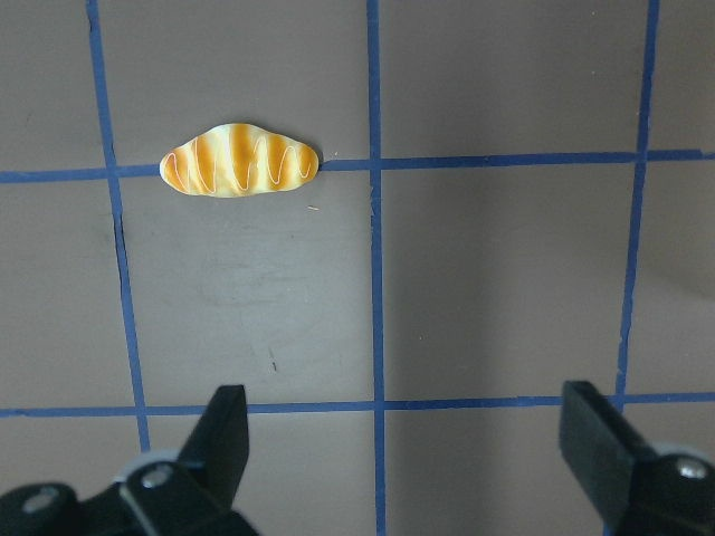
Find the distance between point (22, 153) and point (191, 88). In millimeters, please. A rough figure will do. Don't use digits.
One hundred sixty-five millimetres
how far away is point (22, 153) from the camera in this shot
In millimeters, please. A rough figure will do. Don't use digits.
Four hundred sixty-five millimetres
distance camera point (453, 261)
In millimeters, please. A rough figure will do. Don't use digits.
Four hundred eighty-six millimetres
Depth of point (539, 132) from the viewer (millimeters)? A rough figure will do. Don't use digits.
Four hundred fifty-nine millimetres
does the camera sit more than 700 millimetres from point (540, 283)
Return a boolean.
False
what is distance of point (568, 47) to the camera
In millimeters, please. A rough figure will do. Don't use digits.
Four hundred forty-four millimetres
